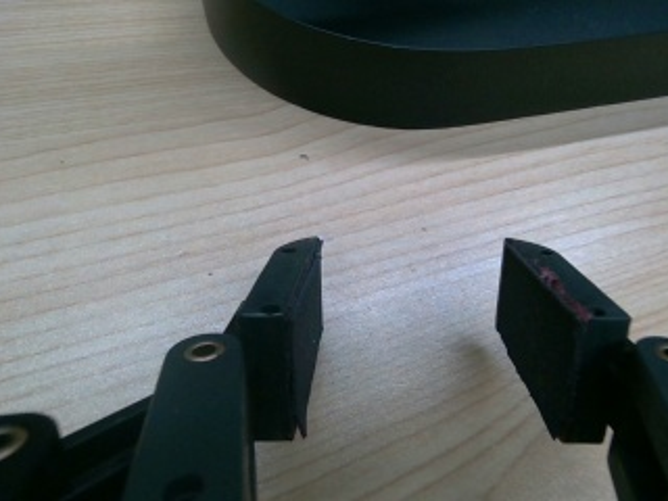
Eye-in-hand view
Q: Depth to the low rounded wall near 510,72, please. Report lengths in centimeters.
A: 13.4 cm from the camera.
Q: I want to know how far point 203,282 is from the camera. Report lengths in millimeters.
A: Roughly 118 mm from the viewpoint.
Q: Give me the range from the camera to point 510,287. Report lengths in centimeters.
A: It's about 9.0 cm away.
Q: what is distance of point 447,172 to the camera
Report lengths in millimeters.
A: 140 mm, roughly.
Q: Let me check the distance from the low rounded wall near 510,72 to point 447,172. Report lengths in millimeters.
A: About 35 mm apart.
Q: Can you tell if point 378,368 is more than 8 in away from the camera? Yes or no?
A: no
